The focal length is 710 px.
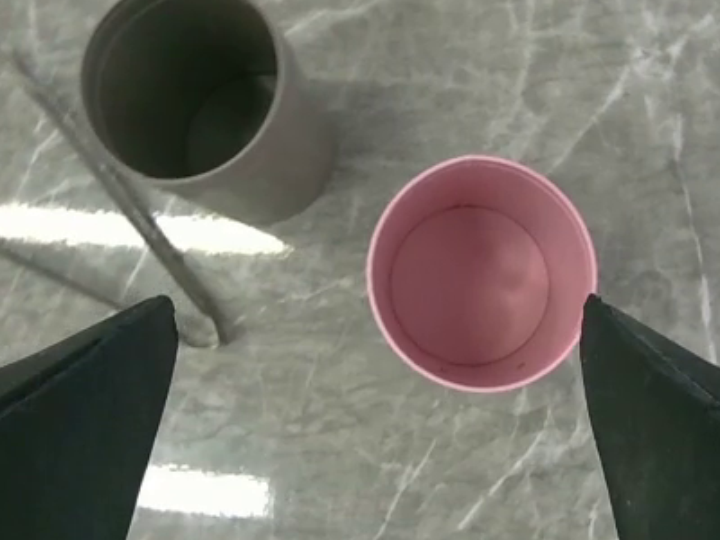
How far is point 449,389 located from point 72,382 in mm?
379

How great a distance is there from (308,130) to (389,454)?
218 mm

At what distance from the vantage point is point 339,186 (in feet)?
1.59

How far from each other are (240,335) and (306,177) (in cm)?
12.3

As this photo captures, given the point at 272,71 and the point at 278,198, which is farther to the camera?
the point at 272,71

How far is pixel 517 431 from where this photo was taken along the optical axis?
461 mm

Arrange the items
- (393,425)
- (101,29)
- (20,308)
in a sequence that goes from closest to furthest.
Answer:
1. (101,29)
2. (393,425)
3. (20,308)

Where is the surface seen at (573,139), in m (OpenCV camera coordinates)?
(0.144, -0.088, 0.468)

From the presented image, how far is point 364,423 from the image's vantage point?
47.4cm

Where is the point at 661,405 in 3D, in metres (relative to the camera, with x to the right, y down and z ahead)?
(0.043, 0.020, 0.101)

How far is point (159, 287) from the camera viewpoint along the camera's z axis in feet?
1.63

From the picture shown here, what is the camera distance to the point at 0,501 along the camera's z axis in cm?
9.1

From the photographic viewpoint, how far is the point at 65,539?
10.8cm

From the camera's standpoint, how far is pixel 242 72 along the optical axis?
1.603ft

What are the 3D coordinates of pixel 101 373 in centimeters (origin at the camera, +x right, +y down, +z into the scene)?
(-4.2, 1.7, 11.8)

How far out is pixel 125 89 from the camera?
38.6cm

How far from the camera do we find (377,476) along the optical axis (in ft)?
1.54

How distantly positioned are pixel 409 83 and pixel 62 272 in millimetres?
276

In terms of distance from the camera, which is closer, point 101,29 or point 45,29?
point 101,29

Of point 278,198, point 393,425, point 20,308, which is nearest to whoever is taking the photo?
point 278,198

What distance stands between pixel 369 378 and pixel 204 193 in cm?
17.6

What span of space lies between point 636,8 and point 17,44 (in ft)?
1.46

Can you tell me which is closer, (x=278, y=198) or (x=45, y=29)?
(x=278, y=198)
